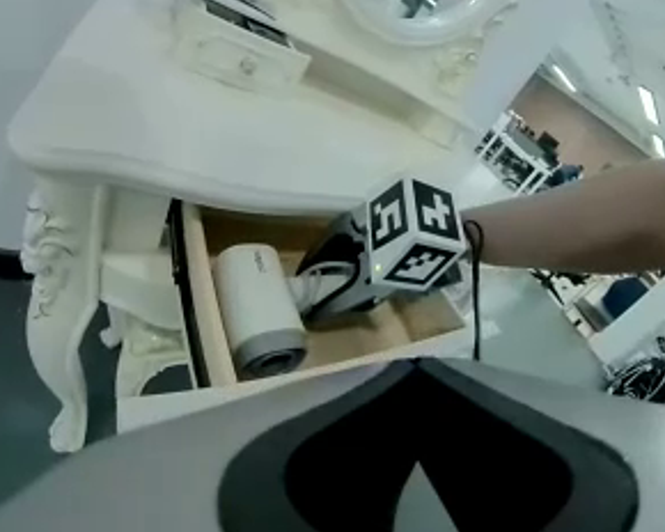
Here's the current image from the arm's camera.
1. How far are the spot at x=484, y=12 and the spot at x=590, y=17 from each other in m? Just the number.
4.122
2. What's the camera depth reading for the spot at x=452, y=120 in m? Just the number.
0.750
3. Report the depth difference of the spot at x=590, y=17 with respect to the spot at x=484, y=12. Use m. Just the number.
2.088
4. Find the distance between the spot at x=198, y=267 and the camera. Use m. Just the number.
0.313
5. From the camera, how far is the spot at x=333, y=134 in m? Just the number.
0.498
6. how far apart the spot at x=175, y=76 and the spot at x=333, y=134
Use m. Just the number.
0.234
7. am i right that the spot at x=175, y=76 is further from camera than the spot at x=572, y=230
yes
